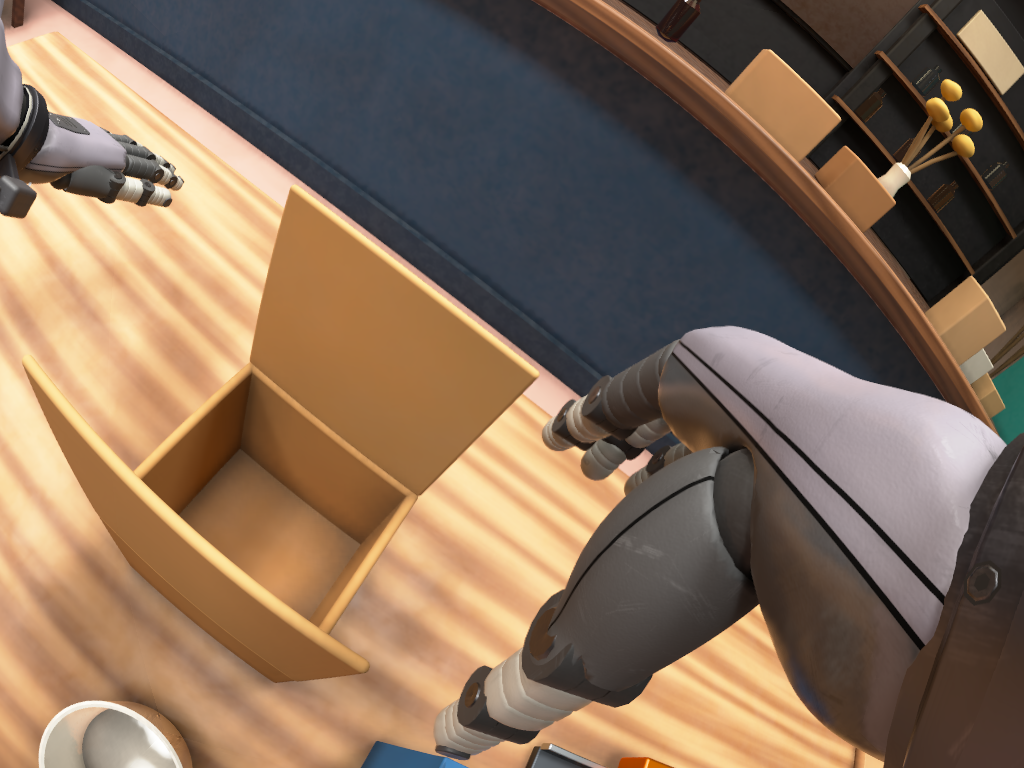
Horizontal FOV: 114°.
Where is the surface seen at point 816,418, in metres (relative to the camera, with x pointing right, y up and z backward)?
(0.041, -0.005, -0.061)

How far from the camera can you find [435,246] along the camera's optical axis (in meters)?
1.81

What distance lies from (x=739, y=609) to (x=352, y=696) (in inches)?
16.29

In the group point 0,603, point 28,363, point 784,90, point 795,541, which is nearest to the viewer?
point 795,541

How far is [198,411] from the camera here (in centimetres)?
30.1

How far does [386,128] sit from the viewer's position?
1585 millimetres

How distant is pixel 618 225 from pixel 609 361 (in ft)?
1.71

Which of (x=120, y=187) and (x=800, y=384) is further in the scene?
(x=120, y=187)

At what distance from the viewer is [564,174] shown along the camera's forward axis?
1.48 meters

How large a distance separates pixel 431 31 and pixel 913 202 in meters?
2.50

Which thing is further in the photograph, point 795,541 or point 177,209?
point 177,209

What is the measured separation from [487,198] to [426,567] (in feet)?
4.58

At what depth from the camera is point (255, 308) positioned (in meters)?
0.53

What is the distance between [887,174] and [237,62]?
2499 mm

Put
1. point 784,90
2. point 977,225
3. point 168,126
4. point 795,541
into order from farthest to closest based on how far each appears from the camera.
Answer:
point 977,225
point 784,90
point 168,126
point 795,541

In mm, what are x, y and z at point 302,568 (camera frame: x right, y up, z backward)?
(-182, -161, -403)

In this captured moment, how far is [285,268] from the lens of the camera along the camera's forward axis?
26.7cm

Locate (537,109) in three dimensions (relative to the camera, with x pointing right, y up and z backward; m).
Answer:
(0.076, 0.815, -1.377)

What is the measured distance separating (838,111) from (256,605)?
111.65 inches

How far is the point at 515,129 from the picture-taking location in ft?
4.73

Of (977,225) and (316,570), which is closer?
(316,570)

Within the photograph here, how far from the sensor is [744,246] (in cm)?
139.2

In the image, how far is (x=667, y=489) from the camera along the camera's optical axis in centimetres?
7.7
